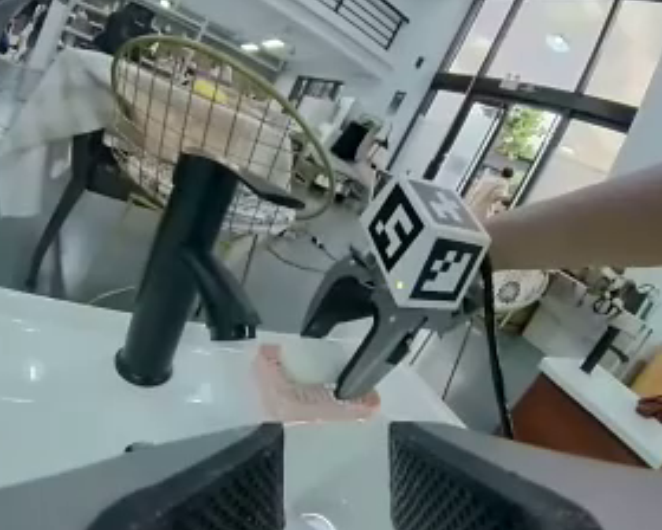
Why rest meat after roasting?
Resting lets the juices settle, so less runs out when the meat is cut.

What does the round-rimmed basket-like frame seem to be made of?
It seems to be made of metal wire.

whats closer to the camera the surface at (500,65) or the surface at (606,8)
The surface at (606,8)

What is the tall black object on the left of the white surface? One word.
Faucet

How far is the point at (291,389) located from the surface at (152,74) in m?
Approximately 0.74 m

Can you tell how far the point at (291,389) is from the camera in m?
Approximately 0.32 m

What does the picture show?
A gripper with a patterned cube on it reaches toward a pink object beside a black faucet on a white surface, in a large, bright room.

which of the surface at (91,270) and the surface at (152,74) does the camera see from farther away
The surface at (91,270)

